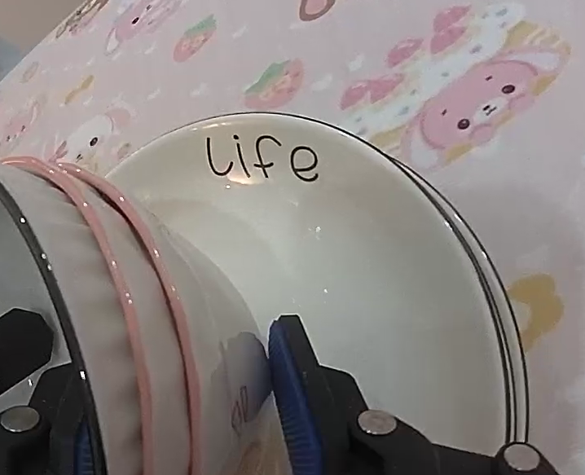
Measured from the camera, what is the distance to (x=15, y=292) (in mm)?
138

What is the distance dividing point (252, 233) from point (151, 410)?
0.328ft

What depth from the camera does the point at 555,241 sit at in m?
0.143

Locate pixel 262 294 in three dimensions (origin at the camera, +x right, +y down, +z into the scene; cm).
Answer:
(-0.9, 1.8, 16.2)

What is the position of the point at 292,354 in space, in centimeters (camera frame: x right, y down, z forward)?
(0.0, 2.5, 10.3)

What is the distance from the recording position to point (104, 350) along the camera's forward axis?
0.071 m

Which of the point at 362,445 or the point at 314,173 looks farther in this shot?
the point at 314,173

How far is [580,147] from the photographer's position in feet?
0.475

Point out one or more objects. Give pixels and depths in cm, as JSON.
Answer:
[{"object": "plate", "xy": [394, 263], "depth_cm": 13.4}]

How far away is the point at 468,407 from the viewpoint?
11.0 centimetres

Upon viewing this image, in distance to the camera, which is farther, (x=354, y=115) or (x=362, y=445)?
(x=354, y=115)

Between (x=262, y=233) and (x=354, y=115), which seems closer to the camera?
(x=262, y=233)

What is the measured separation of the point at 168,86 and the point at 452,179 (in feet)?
0.590

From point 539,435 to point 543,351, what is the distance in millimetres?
25

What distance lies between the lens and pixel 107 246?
0.080m

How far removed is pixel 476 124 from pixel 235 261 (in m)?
0.098

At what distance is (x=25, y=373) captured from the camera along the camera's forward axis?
12.2 cm

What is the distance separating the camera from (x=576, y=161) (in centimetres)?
14.4
